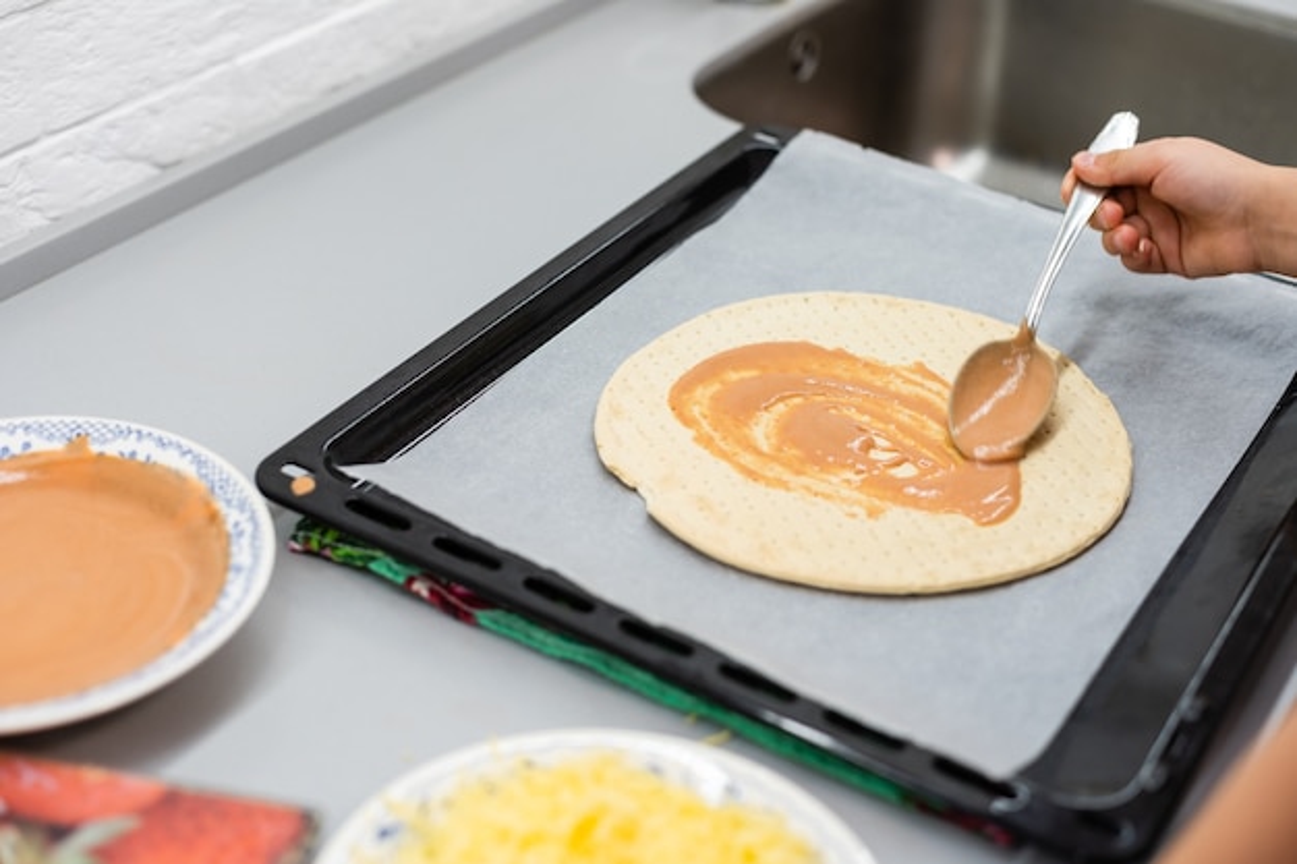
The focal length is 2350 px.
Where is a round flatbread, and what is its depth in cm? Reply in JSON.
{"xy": [827, 525], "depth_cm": 106.4}
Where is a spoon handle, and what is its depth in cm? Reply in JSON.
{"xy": [1080, 210], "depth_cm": 117.5}
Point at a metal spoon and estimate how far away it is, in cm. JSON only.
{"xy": [1020, 361], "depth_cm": 115.1}
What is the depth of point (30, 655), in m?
0.971
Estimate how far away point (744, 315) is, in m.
1.207
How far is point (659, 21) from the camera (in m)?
1.560
